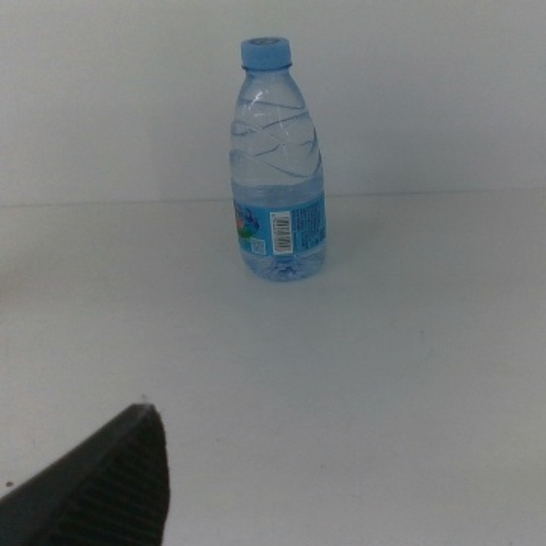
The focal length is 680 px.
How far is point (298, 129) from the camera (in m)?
0.464
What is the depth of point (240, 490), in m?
0.331
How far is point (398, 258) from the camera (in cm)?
53.4
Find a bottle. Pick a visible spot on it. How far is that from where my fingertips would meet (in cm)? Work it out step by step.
Where the fingertips would meet: at (372, 461), depth ≈ 11.9 cm
Bottle: at (273, 158), depth ≈ 46.2 cm
Ahead = object depth − fingertip depth = 46.2 − 11.9 = 34.3 cm
Right of the fingertips ≈ -4.5 cm
Down from the fingertips ≈ -11.2 cm
Total distance = √(ahead² + right² + down²) = √(34.3² + (-4.5)² + (-11.2)²) = 36.4 cm
